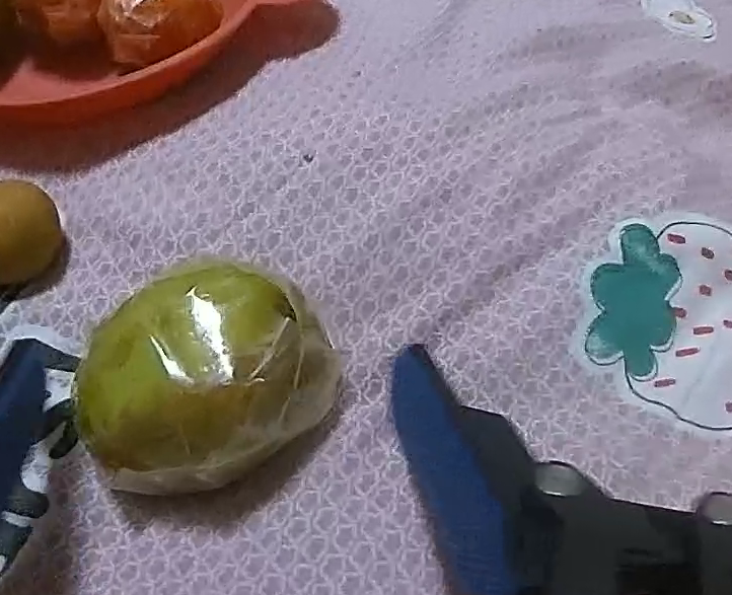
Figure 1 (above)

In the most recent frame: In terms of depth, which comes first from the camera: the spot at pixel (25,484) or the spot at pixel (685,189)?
the spot at pixel (25,484)
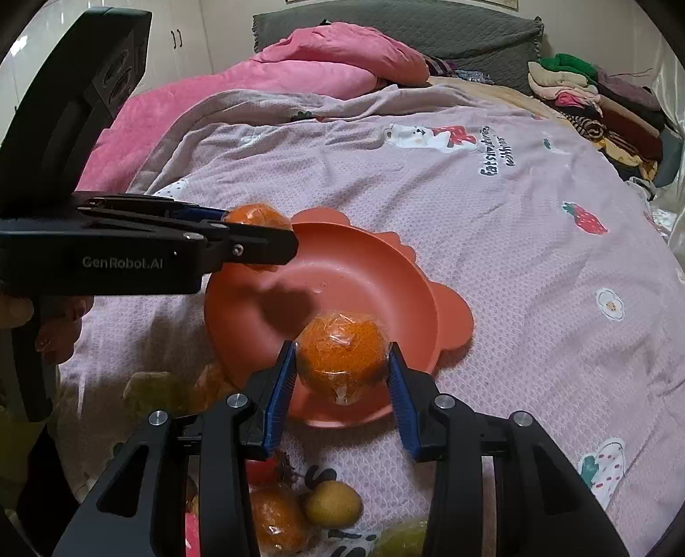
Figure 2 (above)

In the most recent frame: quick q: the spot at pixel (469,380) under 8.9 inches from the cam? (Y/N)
Y
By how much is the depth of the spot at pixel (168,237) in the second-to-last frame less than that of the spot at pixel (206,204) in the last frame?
5.0 inches
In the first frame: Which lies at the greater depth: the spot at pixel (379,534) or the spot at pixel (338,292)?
the spot at pixel (338,292)
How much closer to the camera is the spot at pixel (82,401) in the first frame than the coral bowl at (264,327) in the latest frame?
2.4 inches
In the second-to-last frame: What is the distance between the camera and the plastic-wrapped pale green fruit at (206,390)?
roughly 3.9 inches
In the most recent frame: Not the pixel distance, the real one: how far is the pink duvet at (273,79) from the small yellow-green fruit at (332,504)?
roughly 23.5 inches
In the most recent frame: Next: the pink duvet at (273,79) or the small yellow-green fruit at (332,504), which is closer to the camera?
the small yellow-green fruit
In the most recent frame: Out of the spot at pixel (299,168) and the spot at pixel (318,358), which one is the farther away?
the spot at pixel (299,168)
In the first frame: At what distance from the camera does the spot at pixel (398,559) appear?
roughly 4.3 inches
